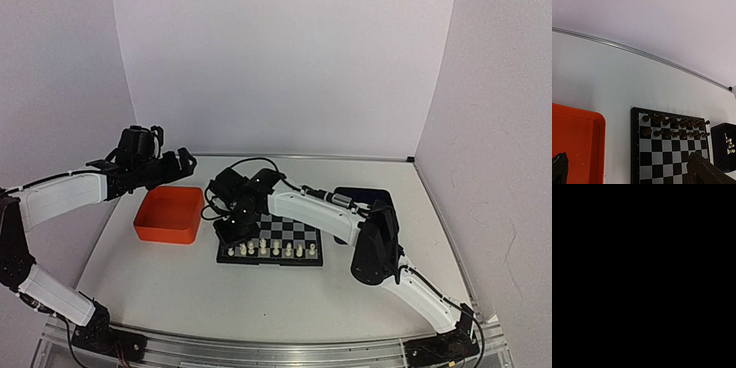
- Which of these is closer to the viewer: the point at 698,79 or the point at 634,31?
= point at 634,31
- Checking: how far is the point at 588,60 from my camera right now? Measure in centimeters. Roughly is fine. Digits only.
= 36
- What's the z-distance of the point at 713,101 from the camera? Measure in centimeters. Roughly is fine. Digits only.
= 58
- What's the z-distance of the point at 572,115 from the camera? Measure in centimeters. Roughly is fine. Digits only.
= 26
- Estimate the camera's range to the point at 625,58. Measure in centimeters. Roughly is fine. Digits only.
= 43
